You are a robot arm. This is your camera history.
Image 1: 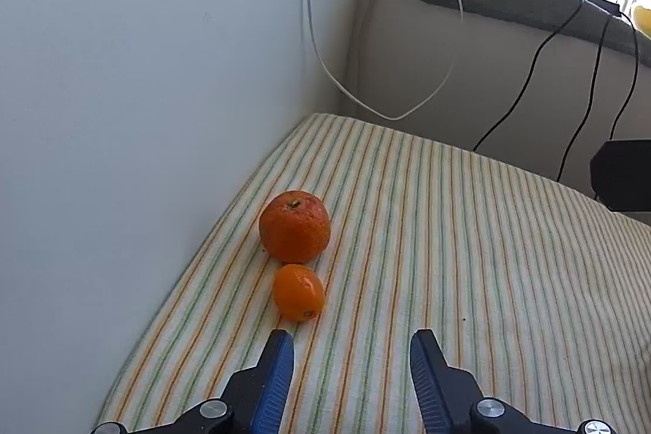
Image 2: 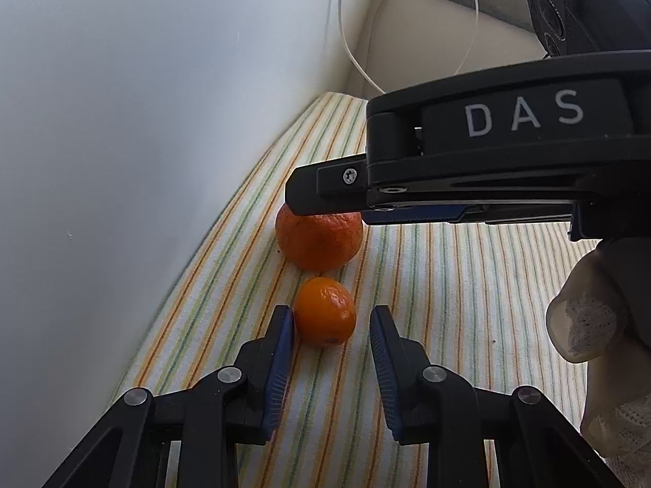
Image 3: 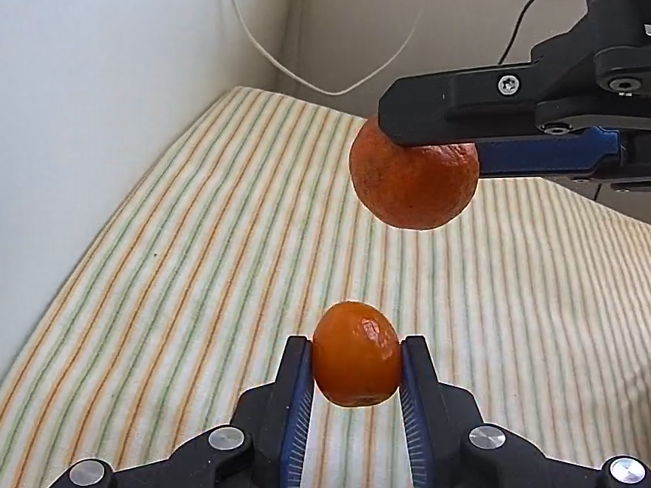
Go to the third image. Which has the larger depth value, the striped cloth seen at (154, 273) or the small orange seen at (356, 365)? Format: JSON {"answer": "striped cloth"}
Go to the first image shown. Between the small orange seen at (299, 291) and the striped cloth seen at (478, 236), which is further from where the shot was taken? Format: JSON {"answer": "striped cloth"}
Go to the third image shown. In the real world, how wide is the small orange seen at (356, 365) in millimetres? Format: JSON {"answer_mm": 23}
